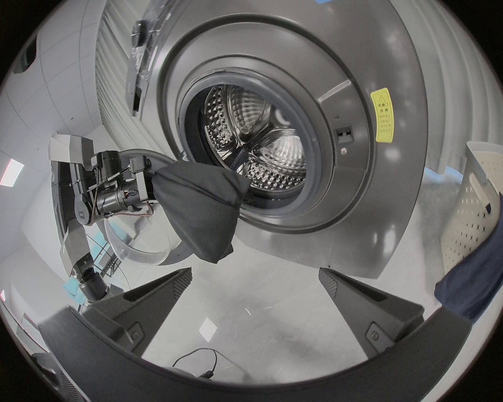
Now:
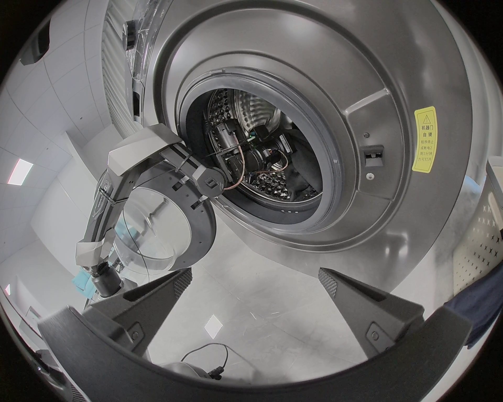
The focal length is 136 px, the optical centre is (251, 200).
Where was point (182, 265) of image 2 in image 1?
[176, 260]
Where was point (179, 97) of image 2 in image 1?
[181, 93]
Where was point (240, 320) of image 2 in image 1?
[235, 313]
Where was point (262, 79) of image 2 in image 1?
[253, 76]
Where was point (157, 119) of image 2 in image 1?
[157, 113]
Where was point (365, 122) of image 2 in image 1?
[334, 107]
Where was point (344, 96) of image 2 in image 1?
[317, 87]
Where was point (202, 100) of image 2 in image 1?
[200, 95]
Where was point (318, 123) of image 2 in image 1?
[298, 110]
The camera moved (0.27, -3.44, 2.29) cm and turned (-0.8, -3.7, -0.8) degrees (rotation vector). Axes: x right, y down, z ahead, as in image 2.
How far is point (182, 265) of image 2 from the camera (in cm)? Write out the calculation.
Match in image 1: (176, 260)
Lens distortion: too large to triangulate
Depth by eye ≈ 47.7 cm
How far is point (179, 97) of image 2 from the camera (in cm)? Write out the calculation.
Match in image 1: (181, 93)
Lens distortion: too large to triangulate
Depth by eye ≈ 17.5 cm
